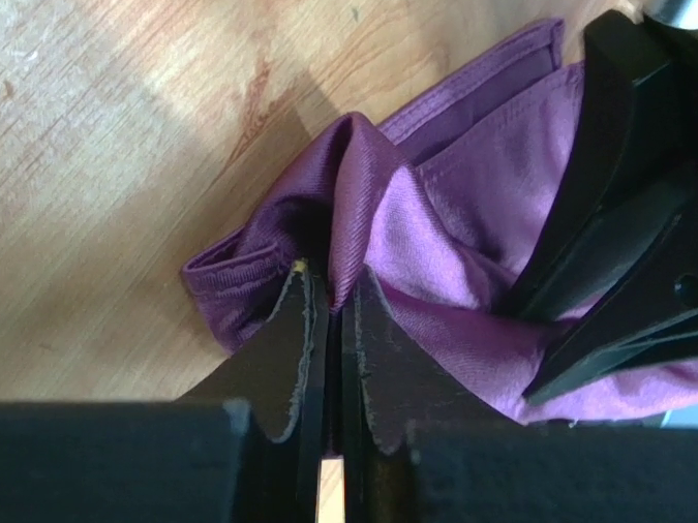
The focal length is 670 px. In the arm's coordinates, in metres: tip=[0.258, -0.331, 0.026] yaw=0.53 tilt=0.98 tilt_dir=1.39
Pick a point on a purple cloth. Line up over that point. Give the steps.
Purple cloth: pixel (446, 212)
Going straight down, the gripper lands at: (284, 263)
Gap right in the image ≈ 0.059 m
Gap up in the image ≈ 0.005 m
Image right, in the arm's axes = (cos(yaw), sin(yaw)) = (cos(0.53), sin(0.53)) = (0.863, 0.506)
Image up, in the arm's axes = (-sin(yaw), cos(yaw)) = (-0.506, 0.863)
Move = gap right * image right + gap up * image up = 0.059 * (0.863, 0.506) + 0.005 * (-0.506, 0.863) = (0.048, 0.034) m
New position = tip + move = (0.258, -0.331) + (0.048, 0.034) = (0.306, -0.297) m
Distance to move = sqrt(0.048^2 + 0.034^2) = 0.059 m
Already lined up (within 0.02 m)? 0.059 >= 0.02, so no
